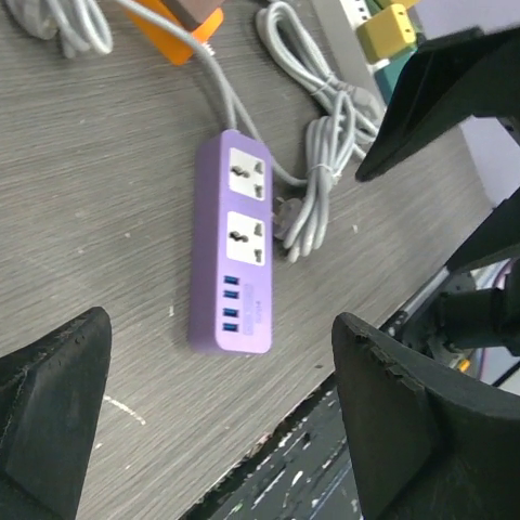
(1) Is it false that the yellow plug at (x=385, y=33) sits left of the photo's centre?
Solution: Yes.
(2) Moving the purple socket strip at (x=232, y=232) only sideways to close the gap with the yellow plug at (x=385, y=33), does it go left or right?
Solution: Right.
